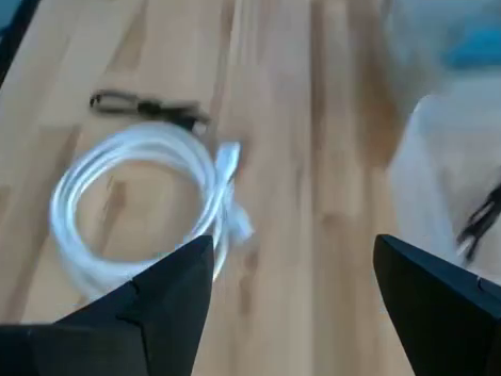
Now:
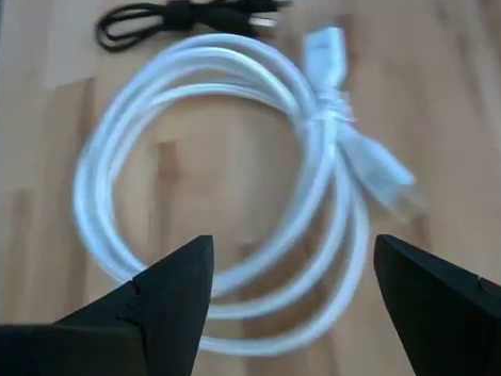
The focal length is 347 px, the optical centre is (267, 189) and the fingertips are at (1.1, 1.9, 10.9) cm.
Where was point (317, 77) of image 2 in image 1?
[220, 167]
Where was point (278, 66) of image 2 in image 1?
[202, 156]
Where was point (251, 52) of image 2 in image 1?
[188, 143]
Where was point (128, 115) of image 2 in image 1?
[102, 160]
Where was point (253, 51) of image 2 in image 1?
[190, 143]
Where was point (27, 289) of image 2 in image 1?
out of view
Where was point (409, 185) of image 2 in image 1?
[250, 234]
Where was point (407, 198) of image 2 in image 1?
[250, 242]
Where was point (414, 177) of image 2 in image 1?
[255, 231]
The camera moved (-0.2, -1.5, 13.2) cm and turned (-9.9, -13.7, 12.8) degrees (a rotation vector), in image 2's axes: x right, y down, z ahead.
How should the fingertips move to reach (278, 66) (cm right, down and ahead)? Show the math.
In image 1: (202, 156)
Lens distortion: small
Corrected for the turn = (202, 156) rotated by (9.9, 13.7, -12.8) degrees = (272, 102)
Disparity in y = 102 - 66 = 36 px
Pixels from centre = 102 - 189 = -87 px
Depth = (focal length × move down - pixels from centre × move ahead) / disparity = (347 × (-1.5) - (-87) × 13.2) / 36 = (-520.5 - (-1148.4)) / 36 = 627.9 / 36 = 17.4 cm
Right of the camera = (x - centre x) × depth / focal length = (278 - 267) × 17.4 / 347 = 0.6 cm
Down from the camera = (y - centre y) × depth / focal length = (66 - 189) × 17.4 / 347 = -6.2 cm
From the fingertips = (right, down, depth) - fingertips = (0.6, -6.2, 17.4) - (1.1, 1.9, 10.9) = (-0.5, -8.1, 6.5) cm
If I closed now, would that point be between the fingertips? no
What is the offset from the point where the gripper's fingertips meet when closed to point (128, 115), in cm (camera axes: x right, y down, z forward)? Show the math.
In image 1: (102, 160)
Lens distortion: small
Corrected for the turn = (102, 160) rotated by (9.9, 13.7, -12.8) degrees = (184, 130)
Disparity in x = 184 - 128 = 56 px
Pixels from centre = 184 - 267 = -83 px
Depth = (focal length × move right - pixels from centre × move ahead) / disparity = (347 × (-0.2) - (-83) × 13.2) / 56 = (-69.4 - (-1095.6)) / 56 = 1026.2 / 56 = 18.3 cm
Right of the camera = (x - centre x) × depth / focal length = (128 - 267) × 18.3 / 347 = -7.3 cm
Down from the camera = (y - centre y) × depth / focal length = (115 - 189) × 18.3 / 347 = -3.9 cm
From the fingertips = (right, down, depth) - fingertips = (-7.3, -3.9, 18.3) - (1.1, 1.9, 10.9) = (-8.4, -5.8, 7.4) cm
If I closed now, would that point be between the fingertips? no
